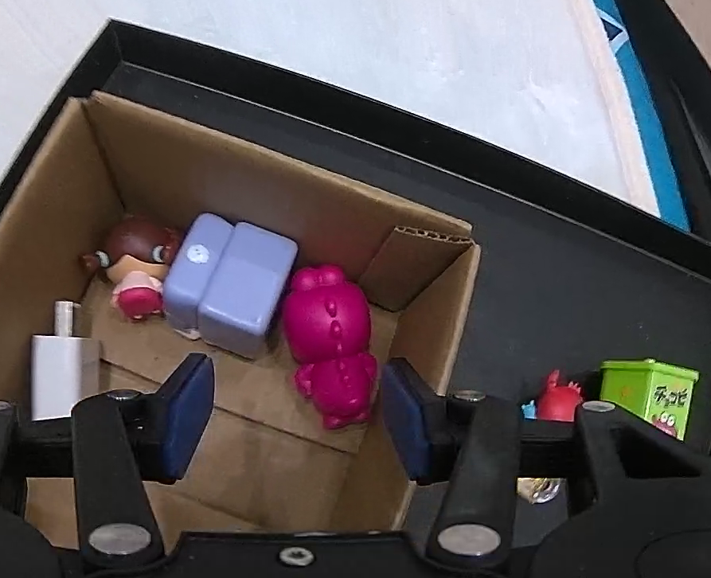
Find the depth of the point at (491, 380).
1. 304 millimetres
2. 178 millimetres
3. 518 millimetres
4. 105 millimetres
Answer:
1
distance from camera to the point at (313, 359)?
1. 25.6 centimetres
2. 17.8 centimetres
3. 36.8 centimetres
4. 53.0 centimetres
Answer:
1
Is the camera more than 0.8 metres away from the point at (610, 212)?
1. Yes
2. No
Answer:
2
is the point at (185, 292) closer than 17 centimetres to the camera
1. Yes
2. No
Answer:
2
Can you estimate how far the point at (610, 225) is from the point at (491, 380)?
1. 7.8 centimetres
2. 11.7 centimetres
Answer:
2
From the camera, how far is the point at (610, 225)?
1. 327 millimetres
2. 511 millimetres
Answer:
1
